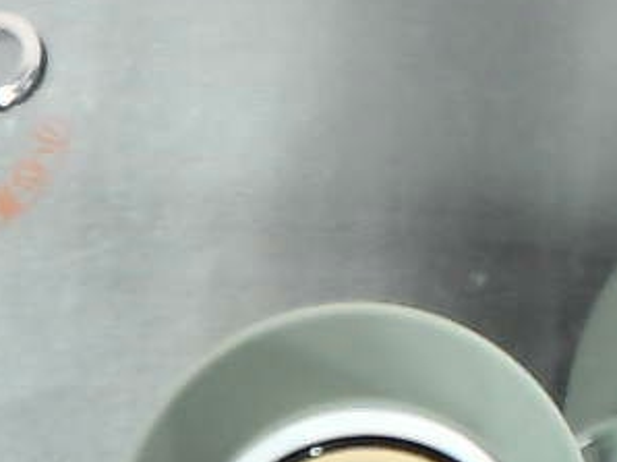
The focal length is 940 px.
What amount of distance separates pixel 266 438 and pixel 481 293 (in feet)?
1.027

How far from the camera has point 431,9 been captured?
0.430 meters

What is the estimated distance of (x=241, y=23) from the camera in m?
0.440

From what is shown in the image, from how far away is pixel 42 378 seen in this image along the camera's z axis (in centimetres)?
41.8

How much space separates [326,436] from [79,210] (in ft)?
1.152

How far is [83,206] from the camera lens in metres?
0.432

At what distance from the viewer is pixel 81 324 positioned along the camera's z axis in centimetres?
42.1

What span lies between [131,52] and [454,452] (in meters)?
0.375

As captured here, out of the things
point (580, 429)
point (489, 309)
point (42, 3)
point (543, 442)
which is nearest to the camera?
point (543, 442)

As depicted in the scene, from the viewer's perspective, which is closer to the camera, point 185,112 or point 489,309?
point 489,309

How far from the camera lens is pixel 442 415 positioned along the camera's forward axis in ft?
0.354

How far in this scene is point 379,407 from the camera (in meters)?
0.100

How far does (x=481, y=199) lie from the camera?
0.410m

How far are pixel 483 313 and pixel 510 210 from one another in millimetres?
47

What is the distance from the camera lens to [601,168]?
1.330ft

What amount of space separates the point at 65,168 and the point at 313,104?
4.55 inches

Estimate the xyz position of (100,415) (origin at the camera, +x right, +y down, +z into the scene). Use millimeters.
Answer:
(-90, 80, 412)

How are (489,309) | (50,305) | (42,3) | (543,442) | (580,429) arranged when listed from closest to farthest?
(543,442) < (580,429) < (489,309) < (50,305) < (42,3)

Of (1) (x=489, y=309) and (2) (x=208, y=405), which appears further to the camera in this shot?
(1) (x=489, y=309)

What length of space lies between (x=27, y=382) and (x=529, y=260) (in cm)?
22.5

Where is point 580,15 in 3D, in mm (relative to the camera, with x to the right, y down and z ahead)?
(121, -96, 421)

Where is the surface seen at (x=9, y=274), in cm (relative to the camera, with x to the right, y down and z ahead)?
(-13.2, 2.0, 43.0)

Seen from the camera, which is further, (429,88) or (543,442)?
(429,88)
